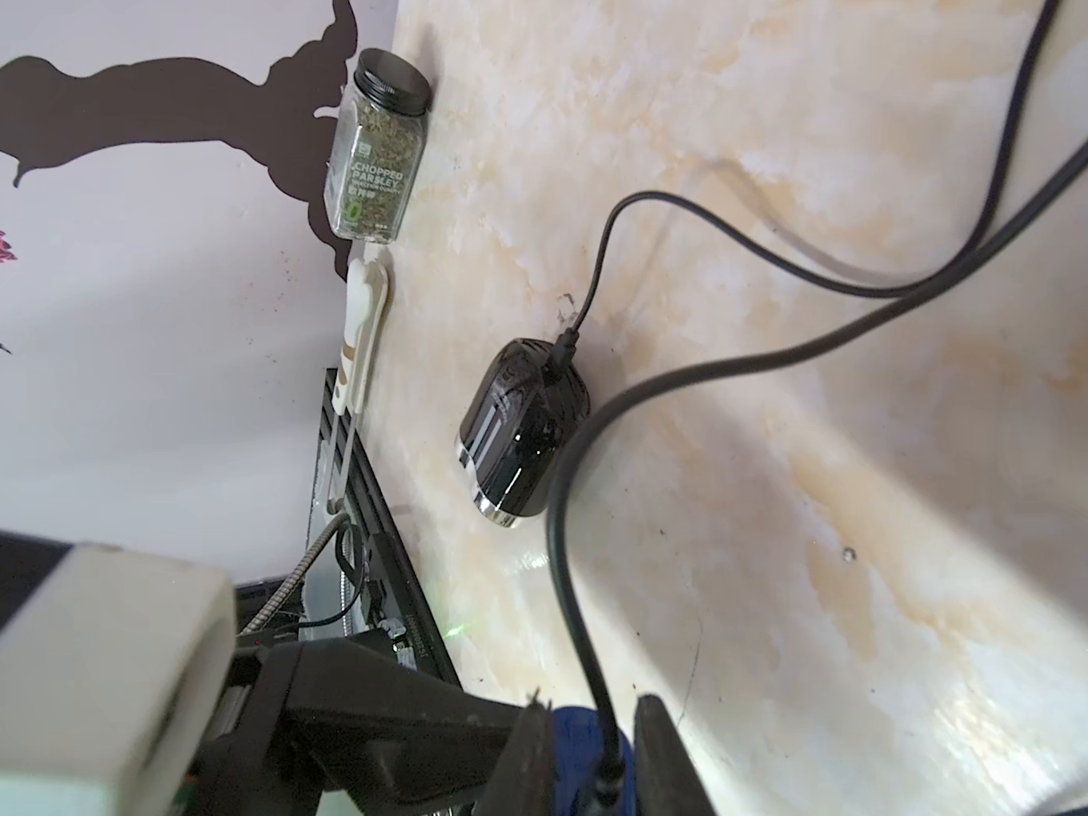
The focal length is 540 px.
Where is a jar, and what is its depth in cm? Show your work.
Pixel: (379, 131)
Edge pixels: (334, 137), (419, 155)
Apparent span = √((419 - 334)² + (155 - 137)²) = 87 px
Real span ≈ 5.3 cm
Depth = focal length · real span / apparent span = 540 · 5.3 / 87 = 32.9 cm
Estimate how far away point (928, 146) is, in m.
0.122
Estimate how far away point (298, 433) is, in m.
0.590
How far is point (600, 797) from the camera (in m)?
0.082
